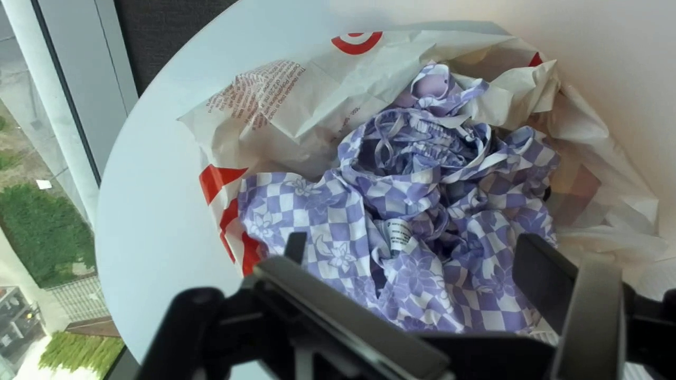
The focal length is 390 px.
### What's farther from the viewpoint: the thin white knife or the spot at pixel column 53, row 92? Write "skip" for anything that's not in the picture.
skip

